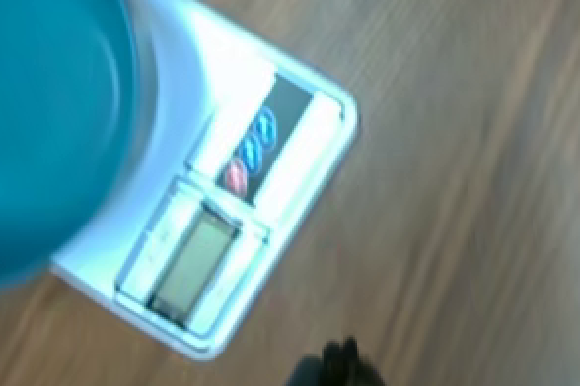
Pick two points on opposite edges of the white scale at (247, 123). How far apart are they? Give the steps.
Real size ≈ 15.4 cm
Edges: (81, 288), (238, 29)
Size in the image = √((238 - 81)² + (288 - 29)²) = 303 px
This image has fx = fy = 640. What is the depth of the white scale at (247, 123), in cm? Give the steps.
Depth = focal length · real size / size in the image = 640 · 15.4 / 303 = 32.5 cm
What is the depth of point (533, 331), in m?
0.326
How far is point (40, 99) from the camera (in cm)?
30.7
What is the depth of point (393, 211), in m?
0.331
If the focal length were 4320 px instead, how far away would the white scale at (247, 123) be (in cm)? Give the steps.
Depth = focal length · real size / size in the image = 4320 · 15.4 / 303 = 219.6 cm
